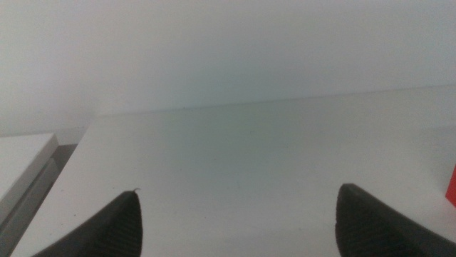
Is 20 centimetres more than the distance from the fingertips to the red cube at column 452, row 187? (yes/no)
no
